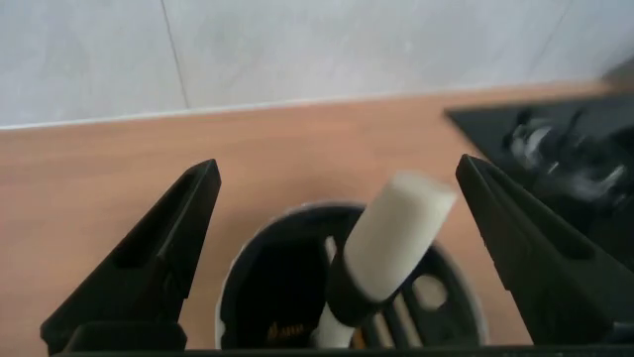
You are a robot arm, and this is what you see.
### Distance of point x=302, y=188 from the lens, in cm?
49.6 centimeters from the camera.

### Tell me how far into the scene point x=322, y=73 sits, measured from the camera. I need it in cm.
The camera is 65.6 centimeters from point x=322, y=73.

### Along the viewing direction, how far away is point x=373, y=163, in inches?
It's roughly 22.1 inches from the lens.

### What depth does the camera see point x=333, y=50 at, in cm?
Depth: 61.9 centimeters.

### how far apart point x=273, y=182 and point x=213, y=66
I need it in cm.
Around 26.4 centimeters.

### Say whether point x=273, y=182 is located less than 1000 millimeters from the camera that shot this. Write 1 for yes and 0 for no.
1

